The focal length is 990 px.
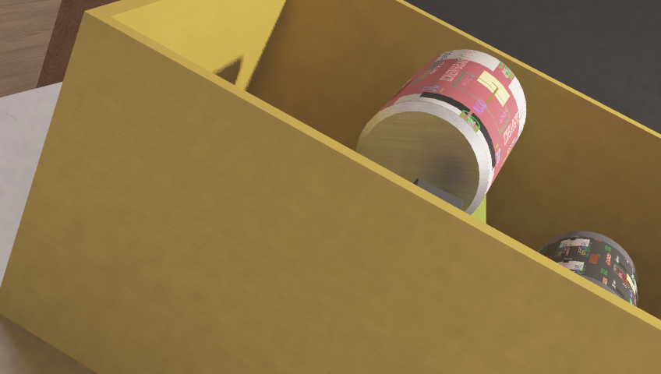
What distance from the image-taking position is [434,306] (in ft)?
1.373

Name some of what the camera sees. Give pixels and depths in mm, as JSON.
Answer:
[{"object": "can", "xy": [450, 125], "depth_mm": 509}]

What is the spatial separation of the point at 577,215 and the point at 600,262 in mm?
102

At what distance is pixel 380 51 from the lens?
2.151ft

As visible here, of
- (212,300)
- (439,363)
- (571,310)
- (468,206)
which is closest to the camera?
(571,310)

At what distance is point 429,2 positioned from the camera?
3.106 ft

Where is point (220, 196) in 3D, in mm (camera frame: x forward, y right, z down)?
(436, -48, 4)

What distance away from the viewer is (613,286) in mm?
520

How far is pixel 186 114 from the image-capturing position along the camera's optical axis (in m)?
0.429

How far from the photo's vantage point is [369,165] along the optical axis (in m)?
0.410

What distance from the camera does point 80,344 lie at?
492 mm

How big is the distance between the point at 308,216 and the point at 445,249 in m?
0.061

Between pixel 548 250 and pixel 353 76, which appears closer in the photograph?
pixel 548 250

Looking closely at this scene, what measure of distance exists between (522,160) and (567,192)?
36 millimetres

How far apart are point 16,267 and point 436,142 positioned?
0.221 meters

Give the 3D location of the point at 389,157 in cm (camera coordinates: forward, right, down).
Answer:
(52.9, 3.1, -1.6)

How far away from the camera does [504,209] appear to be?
0.662 metres

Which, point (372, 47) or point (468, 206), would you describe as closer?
point (468, 206)
